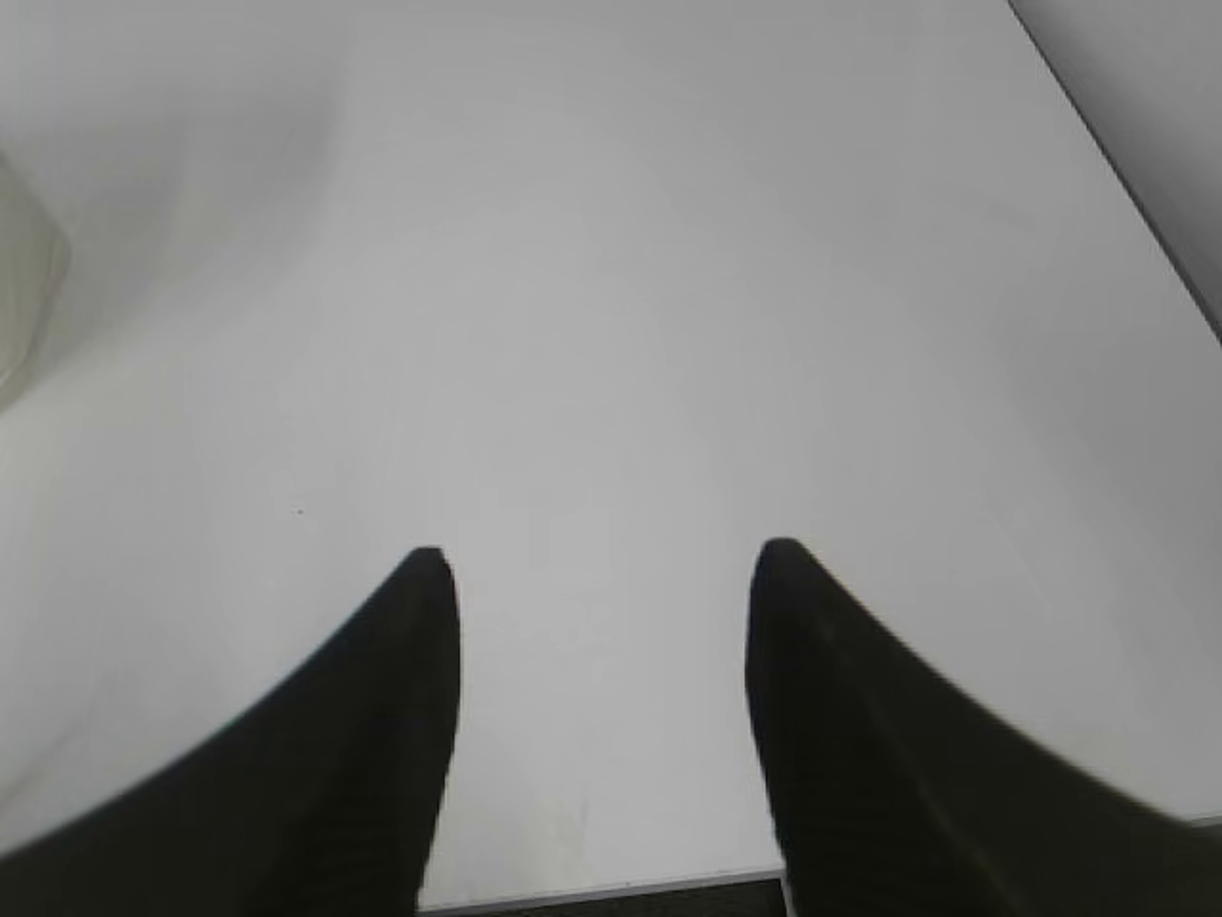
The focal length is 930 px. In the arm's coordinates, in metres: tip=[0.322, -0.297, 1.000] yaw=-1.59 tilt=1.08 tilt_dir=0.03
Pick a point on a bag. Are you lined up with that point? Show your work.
Bag: pixel (23, 287)
Where the gripper would land if lowered straight down: below the picture
Error right in the picture ≈ -0.264 m
Error up in the picture ≈ 0.252 m
Picture right, in the arm's axes = (cos(yaw), sin(yaw)) = (cos(-1.59), sin(-1.59)) = (-0.019, -1.000)
Picture up, in the arm's axes = (-sin(yaw), cos(yaw)) = (1.000, -0.019)
Move = error right · picture right + error up · picture up = -0.264 · (-0.019, -1.000) + 0.252 · (1.000, -0.019) = (0.257, 0.259) m
Goal = tip + move = (0.322, -0.297) + (0.257, 0.259) = (0.579, -0.038) m
Length of the move = √(0.257² + 0.259²) = 0.365 m
Lined up (within 0.02 m)? 0.365 ≥ 0.02, so no
